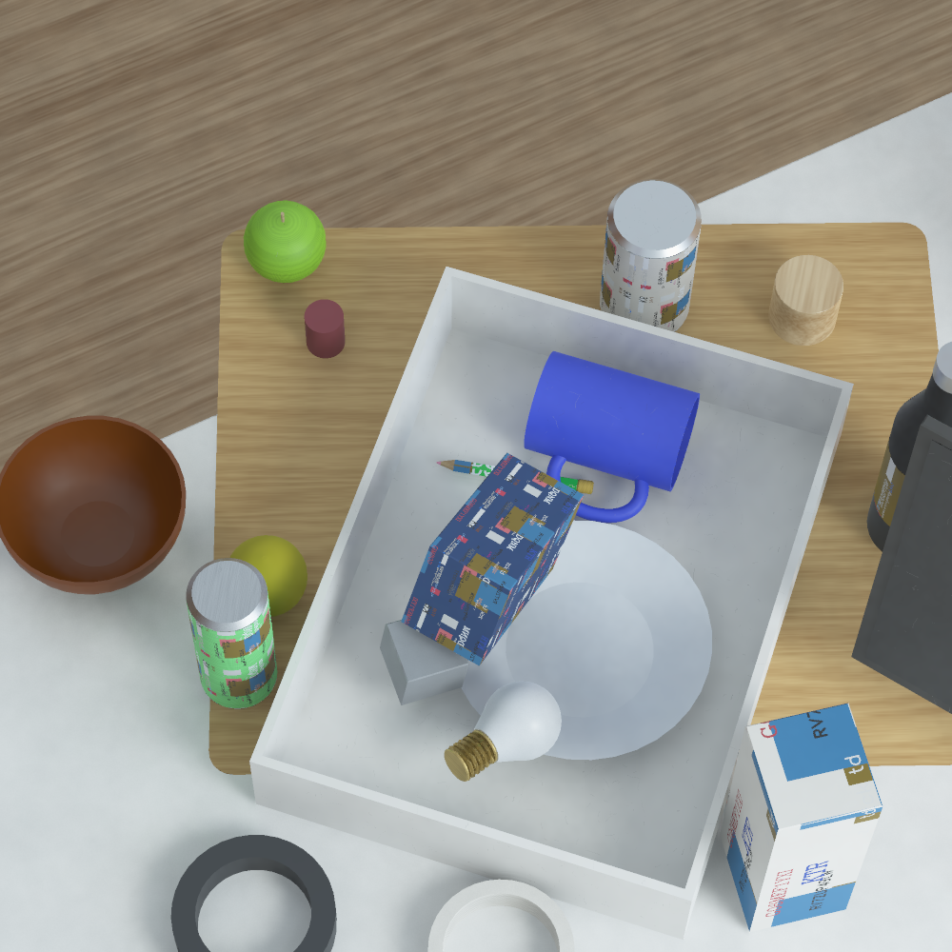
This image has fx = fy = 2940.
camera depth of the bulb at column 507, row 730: 1.9 meters.
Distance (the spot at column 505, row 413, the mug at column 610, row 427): 0.1 meters.
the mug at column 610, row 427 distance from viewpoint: 2.0 meters.
